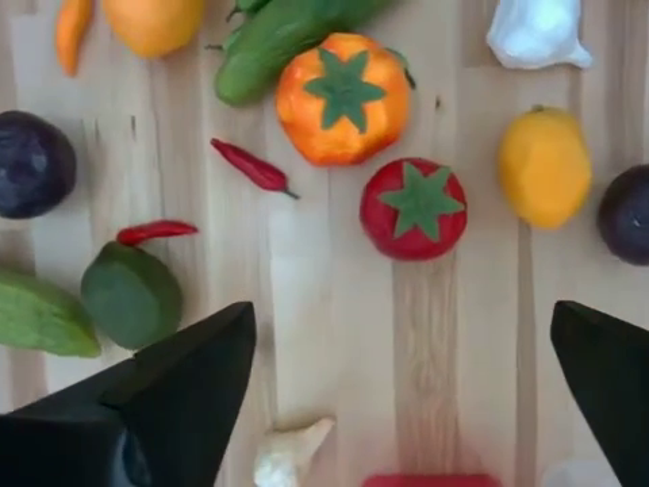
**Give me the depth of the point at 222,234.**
Around 32.2 cm

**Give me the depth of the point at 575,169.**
Around 24.5 cm

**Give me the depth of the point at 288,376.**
Around 32.8 cm

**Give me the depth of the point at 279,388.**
Around 33.0 cm

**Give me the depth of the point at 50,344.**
Around 30.6 cm

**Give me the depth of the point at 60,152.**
Around 29.3 cm

